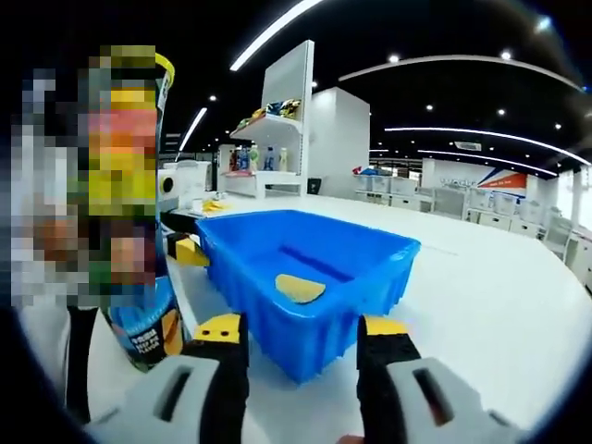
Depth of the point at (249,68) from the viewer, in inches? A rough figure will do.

96in

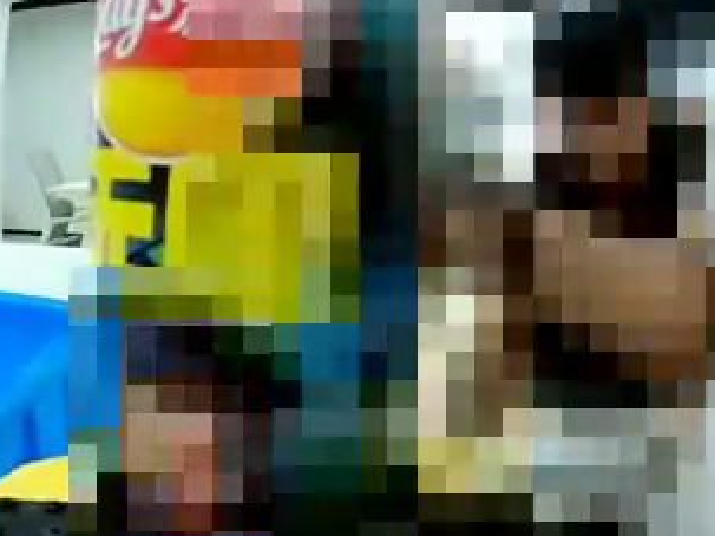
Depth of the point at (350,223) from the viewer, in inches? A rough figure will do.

2in

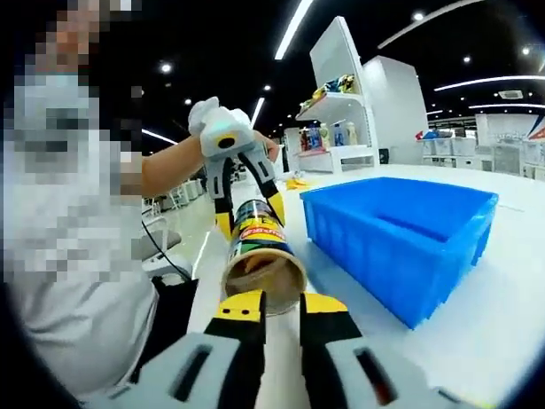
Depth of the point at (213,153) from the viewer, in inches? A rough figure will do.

9in

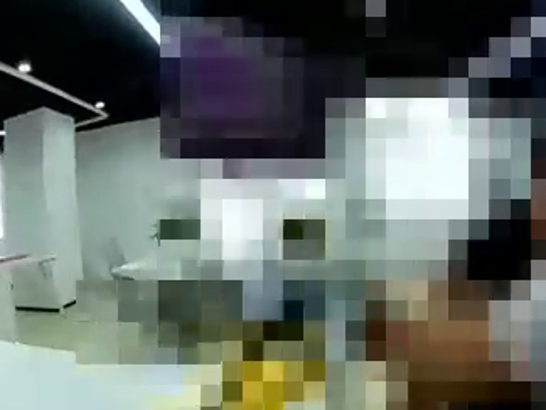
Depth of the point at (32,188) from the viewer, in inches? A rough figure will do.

134in

